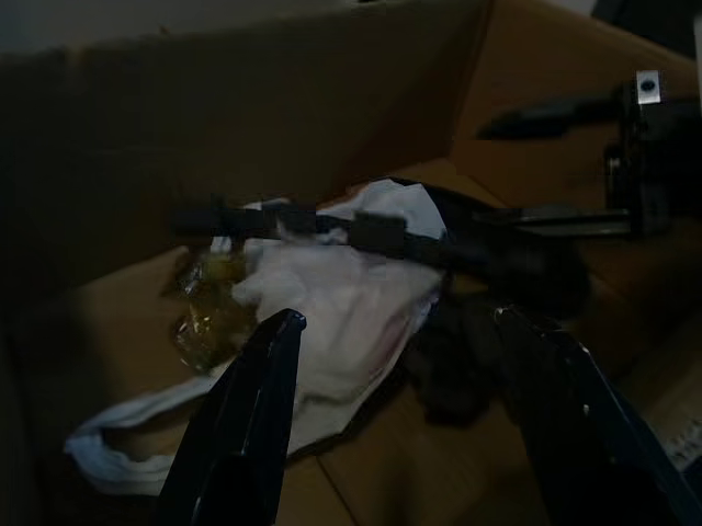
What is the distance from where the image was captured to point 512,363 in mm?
97

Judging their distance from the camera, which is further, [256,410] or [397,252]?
[397,252]

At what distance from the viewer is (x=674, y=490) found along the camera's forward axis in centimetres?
6.0

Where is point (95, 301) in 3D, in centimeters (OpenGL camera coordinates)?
(-18.7, -2.9, -32.1)

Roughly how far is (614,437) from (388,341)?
0.635ft

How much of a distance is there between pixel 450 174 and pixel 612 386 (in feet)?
1.349

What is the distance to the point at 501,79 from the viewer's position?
15.46 inches

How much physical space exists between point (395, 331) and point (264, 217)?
105 millimetres

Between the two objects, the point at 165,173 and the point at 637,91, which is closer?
the point at 637,91

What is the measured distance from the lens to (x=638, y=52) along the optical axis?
29.9 cm

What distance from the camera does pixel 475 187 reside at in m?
0.456

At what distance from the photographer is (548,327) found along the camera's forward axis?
0.290 feet

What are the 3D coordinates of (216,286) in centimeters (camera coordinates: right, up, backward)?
(-8.9, -1.6, -28.7)

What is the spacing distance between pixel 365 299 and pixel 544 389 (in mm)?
176

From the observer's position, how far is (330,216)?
27.5cm

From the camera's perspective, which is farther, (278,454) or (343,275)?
(343,275)

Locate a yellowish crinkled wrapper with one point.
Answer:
(210, 319)

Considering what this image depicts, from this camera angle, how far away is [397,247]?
0.887ft

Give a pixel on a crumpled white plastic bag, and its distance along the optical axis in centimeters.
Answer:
(328, 311), 25.1 centimeters
